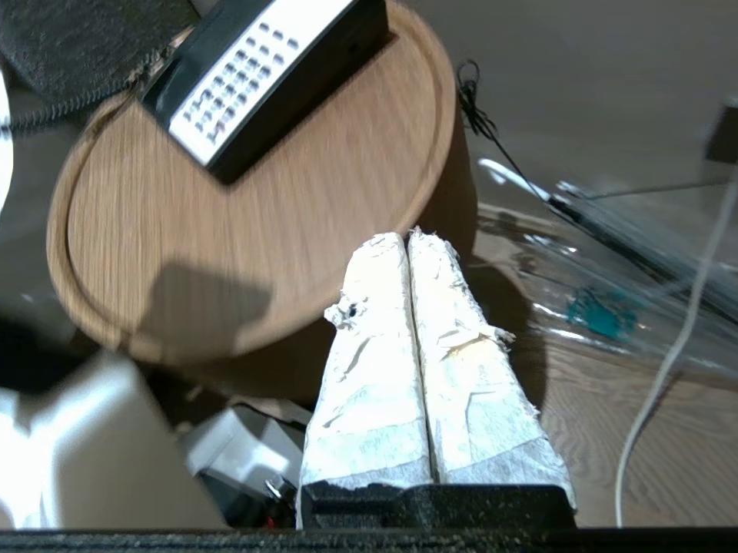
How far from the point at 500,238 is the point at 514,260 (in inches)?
2.26

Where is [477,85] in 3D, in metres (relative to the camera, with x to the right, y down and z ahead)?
(0.145, -0.254, 0.658)

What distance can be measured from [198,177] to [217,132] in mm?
58

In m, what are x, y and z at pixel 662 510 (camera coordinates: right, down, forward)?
(0.428, 0.342, 0.713)

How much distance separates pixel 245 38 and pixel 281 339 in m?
0.27

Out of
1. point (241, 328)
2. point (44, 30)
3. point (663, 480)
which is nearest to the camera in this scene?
point (241, 328)

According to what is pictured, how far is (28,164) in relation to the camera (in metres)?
0.66

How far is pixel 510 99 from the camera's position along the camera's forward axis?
0.66 meters

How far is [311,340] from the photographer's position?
372 mm

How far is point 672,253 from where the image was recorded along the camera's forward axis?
68.0 cm

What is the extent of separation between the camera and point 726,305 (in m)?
0.67

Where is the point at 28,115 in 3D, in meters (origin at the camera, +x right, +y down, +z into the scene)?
(-0.458, -0.216, 0.650)

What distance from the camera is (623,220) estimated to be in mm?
697

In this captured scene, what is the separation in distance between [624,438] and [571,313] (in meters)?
0.21

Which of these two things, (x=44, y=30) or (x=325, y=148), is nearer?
(x=325, y=148)

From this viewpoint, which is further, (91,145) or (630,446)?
(630,446)

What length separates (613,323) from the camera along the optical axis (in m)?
0.76

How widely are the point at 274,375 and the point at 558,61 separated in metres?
0.47

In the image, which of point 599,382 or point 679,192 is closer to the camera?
point 679,192

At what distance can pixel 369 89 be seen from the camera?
0.43 meters

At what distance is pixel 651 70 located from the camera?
1.712 ft

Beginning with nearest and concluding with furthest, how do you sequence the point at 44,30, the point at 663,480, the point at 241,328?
the point at 241,328 < the point at 44,30 < the point at 663,480

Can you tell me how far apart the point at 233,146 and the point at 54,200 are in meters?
0.23
